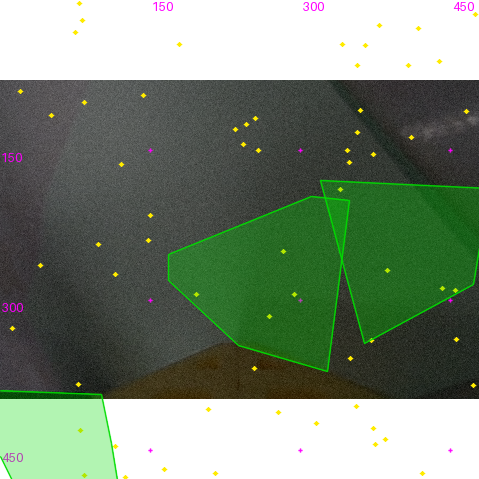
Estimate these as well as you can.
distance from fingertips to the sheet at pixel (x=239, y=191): 4.0 centimetres.
